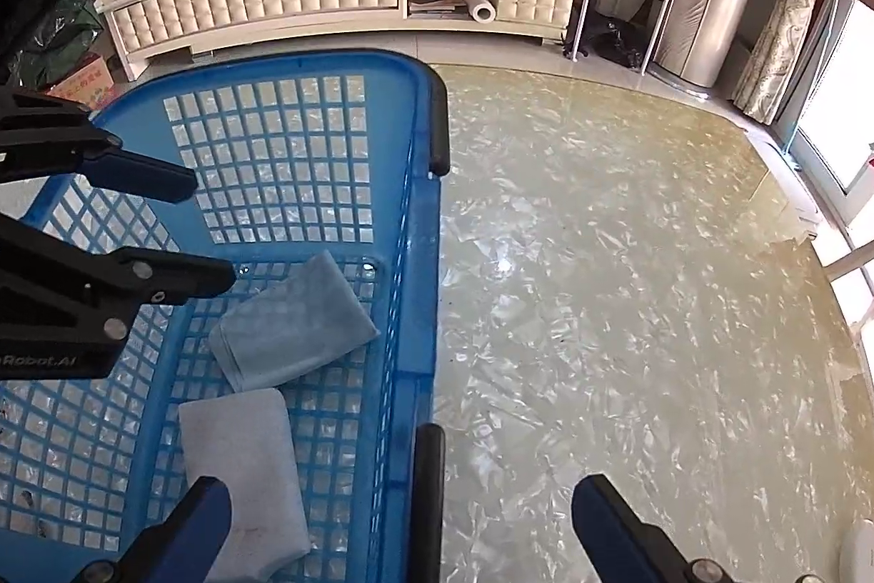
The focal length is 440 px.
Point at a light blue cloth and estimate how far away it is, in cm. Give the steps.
Position in the image: (302, 323)
Edges: (222, 368), (354, 291)
Apparent size = sqrt((354 - 222)^2 + (368 - 291)^2) = 153 px
True size: about 8.6 cm
Depth = focal length * true size / apparent size = 440 * 8.6 / 153 = 24.7 cm
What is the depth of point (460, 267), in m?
0.269
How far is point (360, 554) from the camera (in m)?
0.190
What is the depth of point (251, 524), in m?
0.181
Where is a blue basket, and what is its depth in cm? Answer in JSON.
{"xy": [310, 151], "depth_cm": 21.1}
